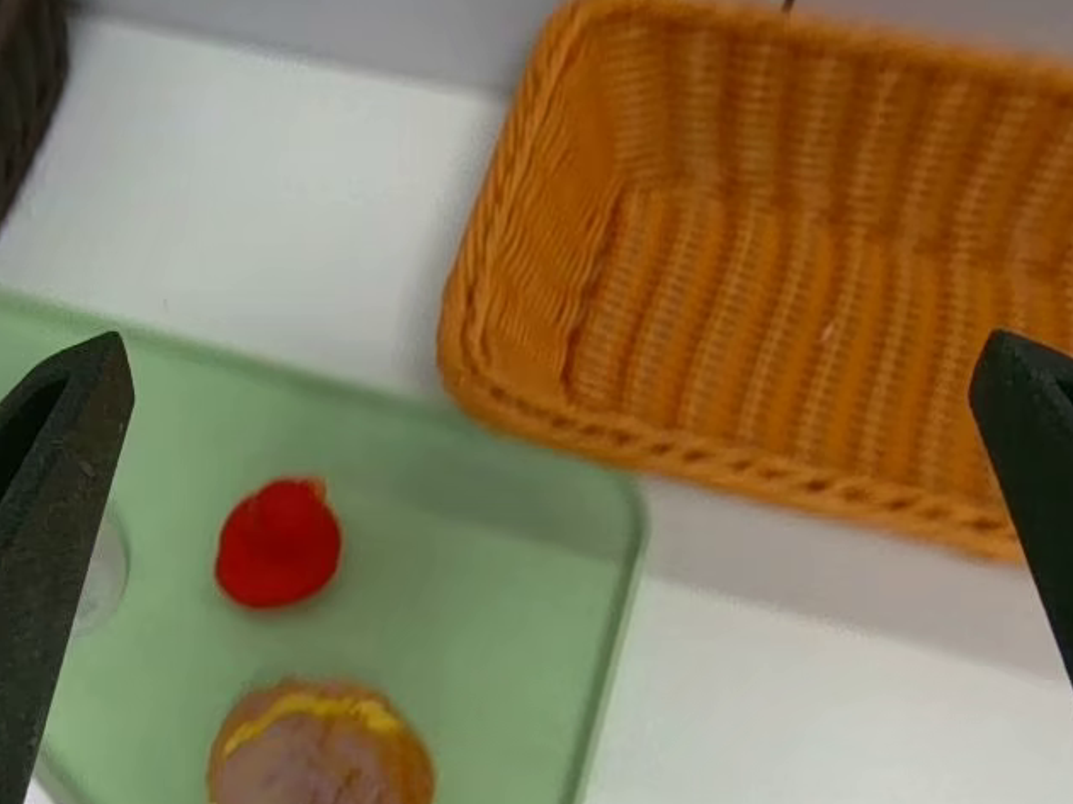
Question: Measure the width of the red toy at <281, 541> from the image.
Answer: 0.044 m

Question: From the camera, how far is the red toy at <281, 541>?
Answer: 0.401 m

